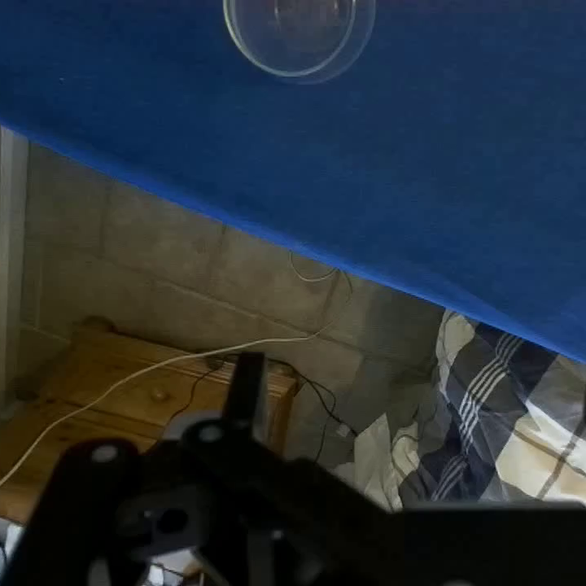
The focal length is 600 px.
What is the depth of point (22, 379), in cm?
198.3
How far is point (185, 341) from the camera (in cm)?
181.0
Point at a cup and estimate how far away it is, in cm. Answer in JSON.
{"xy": [297, 49], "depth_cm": 43.1}
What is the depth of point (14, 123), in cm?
47.8
